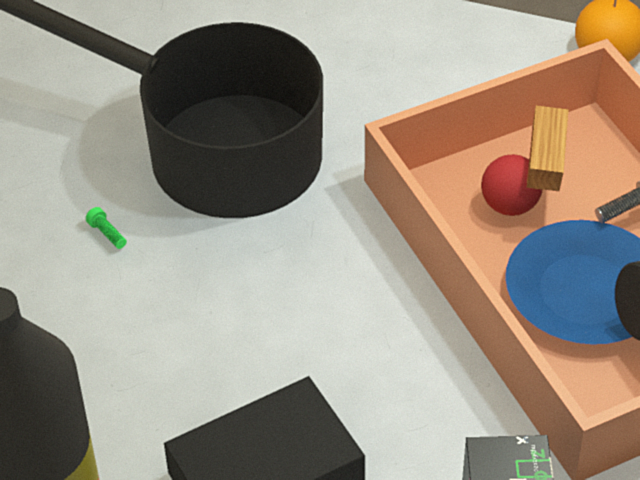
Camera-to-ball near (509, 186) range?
about 1.52 m
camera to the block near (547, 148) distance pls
about 1.51 m
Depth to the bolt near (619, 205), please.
about 1.53 m
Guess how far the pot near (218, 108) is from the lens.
about 1.66 m
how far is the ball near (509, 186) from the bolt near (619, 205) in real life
about 0.10 m
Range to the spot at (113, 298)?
about 1.51 m
